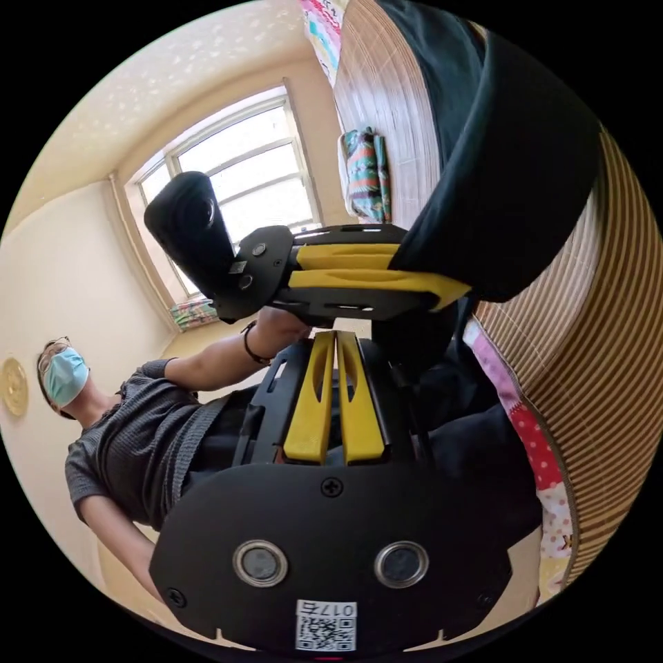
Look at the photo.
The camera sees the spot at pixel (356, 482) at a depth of 5 cm.
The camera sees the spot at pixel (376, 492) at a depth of 4 cm.
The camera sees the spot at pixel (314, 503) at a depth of 4 cm.
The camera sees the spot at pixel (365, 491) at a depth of 4 cm.
